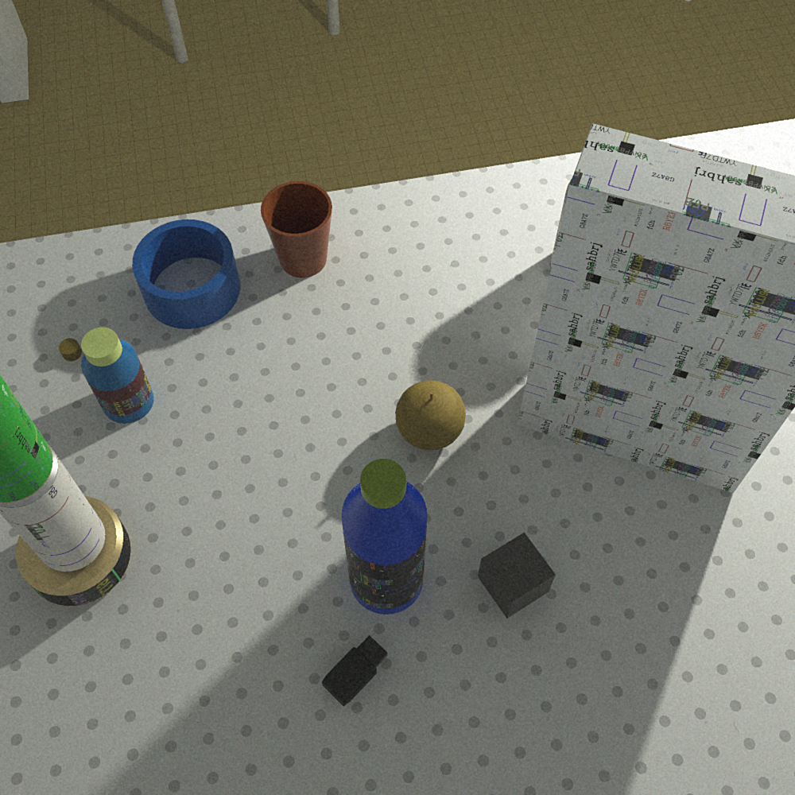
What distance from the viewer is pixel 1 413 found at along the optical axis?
1.913 ft

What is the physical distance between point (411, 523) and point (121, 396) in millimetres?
310

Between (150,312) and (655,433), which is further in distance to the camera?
(150,312)

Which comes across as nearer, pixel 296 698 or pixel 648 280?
pixel 648 280

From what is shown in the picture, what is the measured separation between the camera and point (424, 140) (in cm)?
225.8

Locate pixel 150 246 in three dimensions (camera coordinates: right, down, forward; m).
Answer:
(-0.232, -0.141, 0.923)

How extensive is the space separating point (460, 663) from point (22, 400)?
45.6cm

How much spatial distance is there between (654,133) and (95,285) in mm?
1663

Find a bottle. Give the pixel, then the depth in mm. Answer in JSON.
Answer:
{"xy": [385, 538], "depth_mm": 665}

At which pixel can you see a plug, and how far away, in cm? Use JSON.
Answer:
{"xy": [354, 670], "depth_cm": 75.1}

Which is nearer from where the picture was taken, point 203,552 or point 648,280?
point 648,280

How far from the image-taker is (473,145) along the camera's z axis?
7.382 ft

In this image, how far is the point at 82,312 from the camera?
0.937 m

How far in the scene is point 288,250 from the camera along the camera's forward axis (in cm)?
91.2

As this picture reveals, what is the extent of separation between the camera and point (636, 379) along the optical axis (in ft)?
2.466

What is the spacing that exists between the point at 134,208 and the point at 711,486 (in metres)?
1.638

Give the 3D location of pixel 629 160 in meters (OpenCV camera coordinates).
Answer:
(0.144, -0.148, 0.612)

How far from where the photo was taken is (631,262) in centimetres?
64.3

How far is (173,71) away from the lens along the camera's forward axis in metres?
2.370
